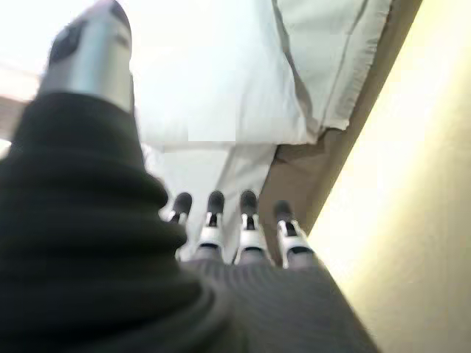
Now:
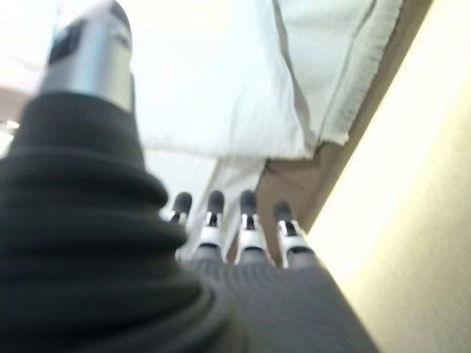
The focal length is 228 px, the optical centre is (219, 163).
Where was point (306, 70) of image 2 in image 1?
[307, 65]
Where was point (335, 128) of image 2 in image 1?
[336, 115]
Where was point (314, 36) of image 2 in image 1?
[313, 36]
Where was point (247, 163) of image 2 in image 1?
[258, 154]
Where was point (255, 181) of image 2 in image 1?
[265, 171]
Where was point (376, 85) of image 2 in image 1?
[374, 75]
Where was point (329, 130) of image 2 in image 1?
[331, 117]
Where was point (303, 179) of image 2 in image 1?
[309, 166]
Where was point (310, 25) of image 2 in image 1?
[309, 26]
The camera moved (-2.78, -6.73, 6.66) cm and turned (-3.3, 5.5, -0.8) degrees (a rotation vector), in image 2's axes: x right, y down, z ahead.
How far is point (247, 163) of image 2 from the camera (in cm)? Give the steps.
In image 1: (258, 154)
Lens distortion: small
With the camera's turn undone = (258, 154) rotated by (3.3, -5.5, 0.8) degrees = (236, 141)
Parallax in y = 141 - 163 = -22 px
Pixels from centre = 141 - 163 = -22 px
Depth = (focal length * move down - pixels from centre * move ahead) / parallax = (228 * (-6.73) - (-22) * 6.66) / (-22) = (-1534.44 - (-146.52)) / (-22) = -1387.92 / (-22) = 63.1 cm
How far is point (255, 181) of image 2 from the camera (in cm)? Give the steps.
In image 1: (265, 171)
Lens distortion: small
With the camera's turn undone = (265, 171) rotated by (3.3, -5.5, 0.8) degrees = (243, 158)
Parallax in y = 158 - 181 = -23 px
Pixels from centre = 158 - 163 = -5 px
Depth = (focal length * move down - pixels from centre * move ahead) / parallax = (228 * (-6.73) - (-5) * 6.66) / (-23) = (-1534.44 - (-33.3)) / (-23) = -1501.14 / (-23) = 65.3 cm
